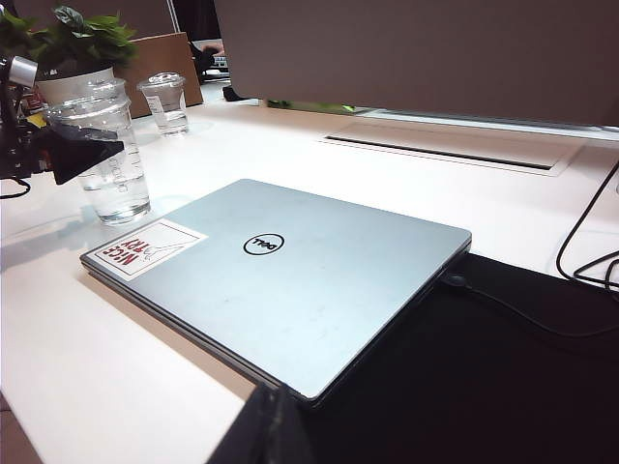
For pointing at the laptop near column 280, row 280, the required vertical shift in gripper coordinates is down.
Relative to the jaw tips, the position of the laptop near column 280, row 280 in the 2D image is higher.
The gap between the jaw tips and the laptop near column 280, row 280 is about 274 millimeters.
